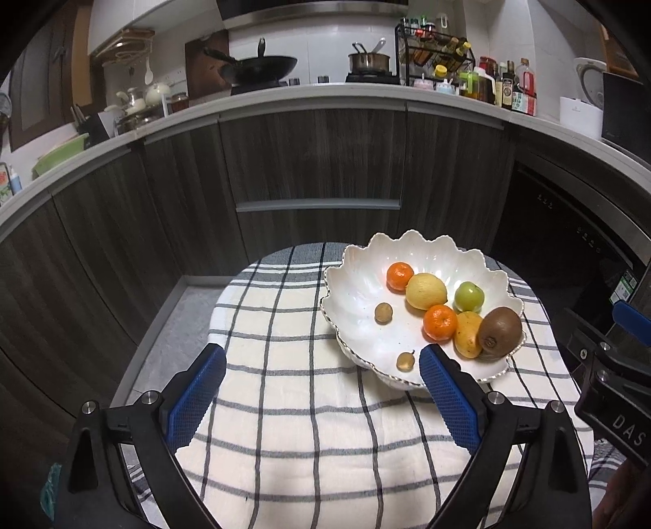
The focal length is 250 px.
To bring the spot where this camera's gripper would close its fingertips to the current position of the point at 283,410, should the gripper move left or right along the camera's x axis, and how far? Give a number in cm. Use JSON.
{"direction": "left", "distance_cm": 4.5}

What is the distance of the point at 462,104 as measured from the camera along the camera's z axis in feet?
1.761

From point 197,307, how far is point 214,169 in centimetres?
63.3

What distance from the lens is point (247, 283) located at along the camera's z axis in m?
0.436

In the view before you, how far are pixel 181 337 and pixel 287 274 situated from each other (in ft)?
2.527

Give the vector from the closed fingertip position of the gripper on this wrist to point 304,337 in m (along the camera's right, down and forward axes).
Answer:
(-0.026, 0.049, 0.212)

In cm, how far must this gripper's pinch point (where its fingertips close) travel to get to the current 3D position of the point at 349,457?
17.6

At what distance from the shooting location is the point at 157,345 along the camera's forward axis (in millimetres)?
888

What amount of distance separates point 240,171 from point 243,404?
0.749 meters

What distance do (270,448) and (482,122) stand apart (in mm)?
962

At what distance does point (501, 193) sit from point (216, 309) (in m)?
0.954

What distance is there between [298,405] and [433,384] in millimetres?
213

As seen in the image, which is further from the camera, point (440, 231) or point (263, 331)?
point (440, 231)

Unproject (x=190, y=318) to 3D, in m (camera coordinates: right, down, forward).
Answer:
(-0.603, 0.187, 1.016)

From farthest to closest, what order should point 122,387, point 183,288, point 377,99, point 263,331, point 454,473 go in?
point 183,288
point 122,387
point 377,99
point 263,331
point 454,473

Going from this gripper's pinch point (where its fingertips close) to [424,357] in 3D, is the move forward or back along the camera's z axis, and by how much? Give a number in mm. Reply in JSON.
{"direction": "back", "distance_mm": 25}

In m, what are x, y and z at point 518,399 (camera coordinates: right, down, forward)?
(0.259, 0.162, 0.226)

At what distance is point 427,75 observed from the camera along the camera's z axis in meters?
0.768

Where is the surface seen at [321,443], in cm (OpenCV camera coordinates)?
(-0.2, 17.9, 22.6)

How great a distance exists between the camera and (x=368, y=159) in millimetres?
724

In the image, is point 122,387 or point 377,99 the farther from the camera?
point 122,387

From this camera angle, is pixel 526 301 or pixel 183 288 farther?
pixel 183 288

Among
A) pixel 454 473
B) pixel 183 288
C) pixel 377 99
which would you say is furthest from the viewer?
pixel 183 288

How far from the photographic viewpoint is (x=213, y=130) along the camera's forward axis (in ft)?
2.193

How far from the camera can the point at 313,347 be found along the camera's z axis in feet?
1.080

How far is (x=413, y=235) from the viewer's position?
1.343 feet

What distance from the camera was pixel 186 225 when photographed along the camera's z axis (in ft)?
3.020
